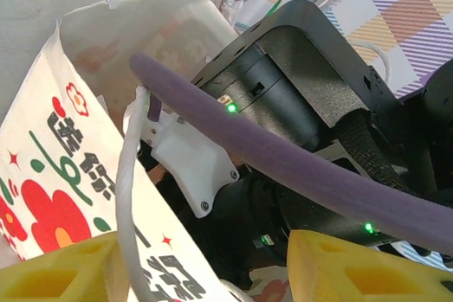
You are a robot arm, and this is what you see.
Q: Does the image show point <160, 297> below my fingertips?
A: yes
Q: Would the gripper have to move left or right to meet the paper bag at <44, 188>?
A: left
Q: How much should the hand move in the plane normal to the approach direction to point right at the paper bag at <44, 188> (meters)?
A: 0.10 meters left; 0.06 meters down
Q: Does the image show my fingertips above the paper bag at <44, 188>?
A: no
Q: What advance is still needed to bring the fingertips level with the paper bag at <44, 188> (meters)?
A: roughly 0.11 meters
